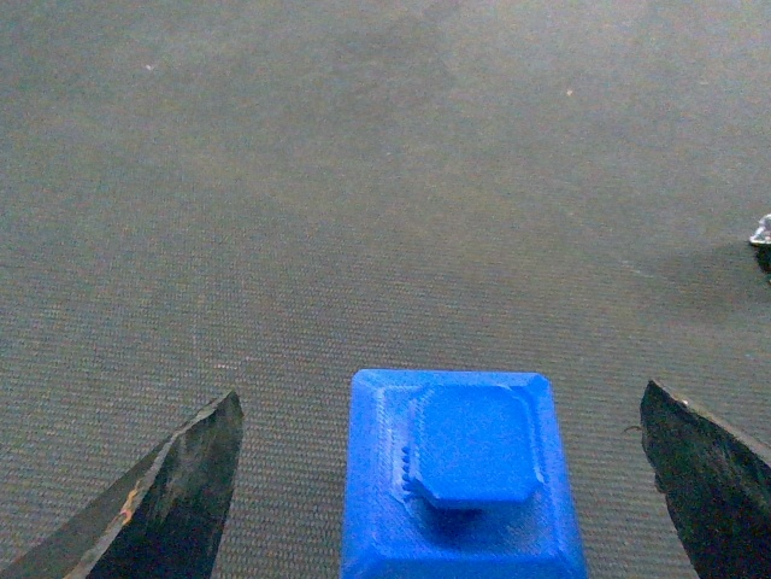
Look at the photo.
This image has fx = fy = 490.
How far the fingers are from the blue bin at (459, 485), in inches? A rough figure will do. 1 inch
